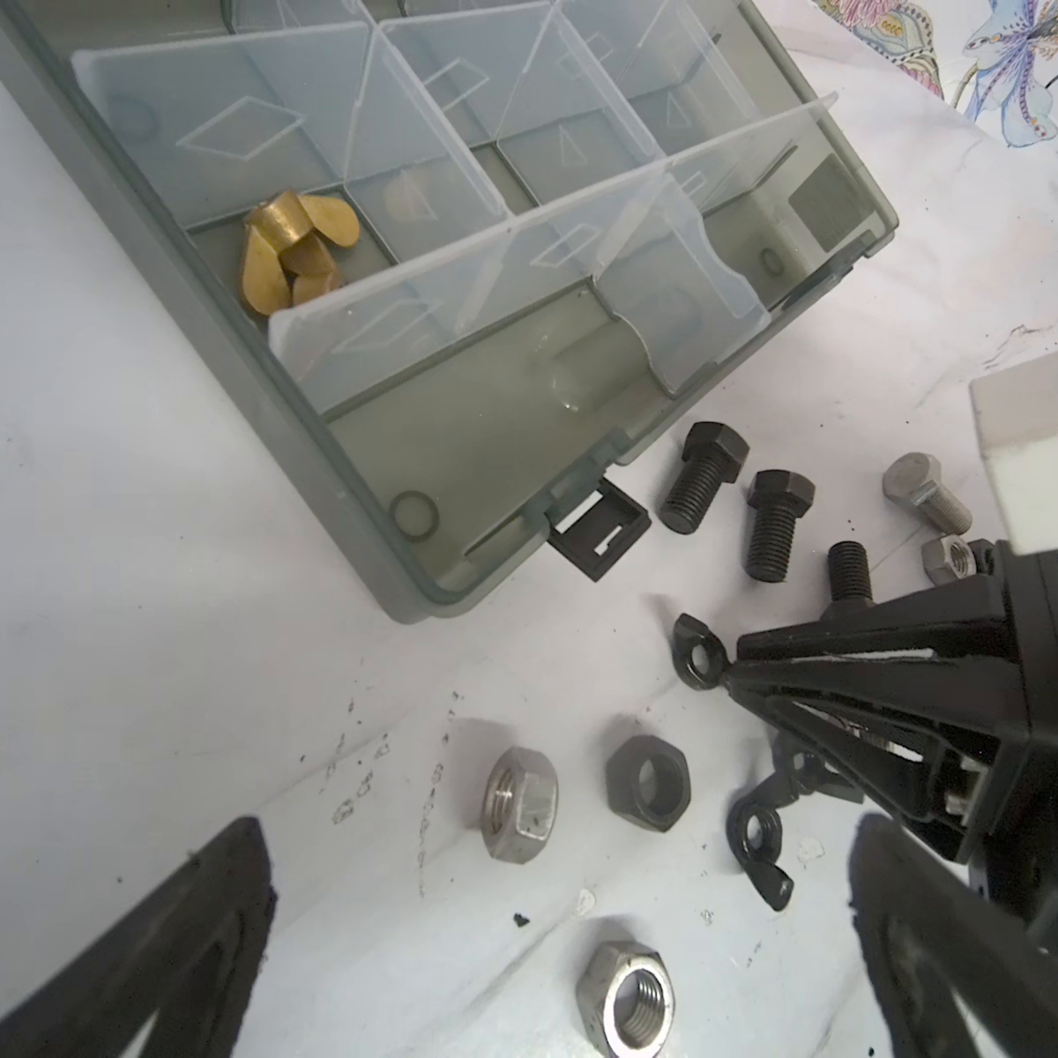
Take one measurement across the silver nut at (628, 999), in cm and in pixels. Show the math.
Real size: about 2.8 cm
Opposite edges: (576, 999), (674, 999)
Size in the image = 674 - 576 = 98 px
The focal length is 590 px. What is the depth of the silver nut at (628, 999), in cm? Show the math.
Distance from the camera = focal length * real size / size in the image = 590 * 2.8 / 98 = 16.9 cm
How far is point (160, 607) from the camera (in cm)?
14.9
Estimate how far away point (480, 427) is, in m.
0.205
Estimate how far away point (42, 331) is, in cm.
15.4
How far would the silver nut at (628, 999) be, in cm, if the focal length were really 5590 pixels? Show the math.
Distance from the camera = focal length * real size / size in the image = 5590 * 2.8 / 98 = 159.7 cm
